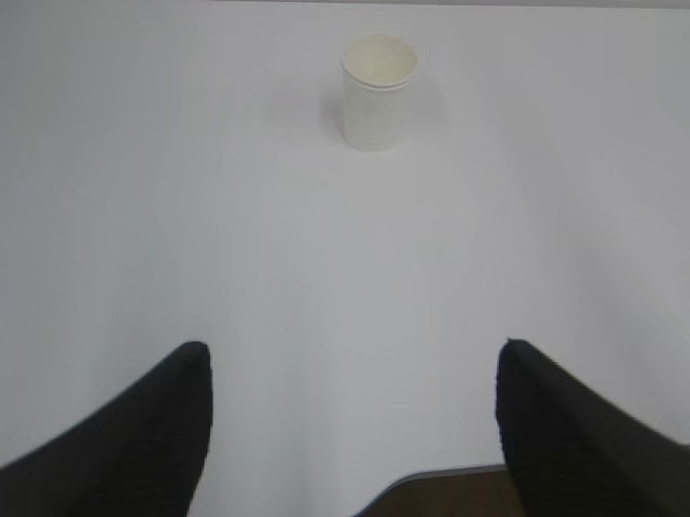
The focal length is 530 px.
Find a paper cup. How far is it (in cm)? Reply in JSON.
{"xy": [380, 65], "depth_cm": 50.2}
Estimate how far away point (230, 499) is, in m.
0.324
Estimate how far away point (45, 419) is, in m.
0.344
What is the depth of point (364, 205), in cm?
47.8
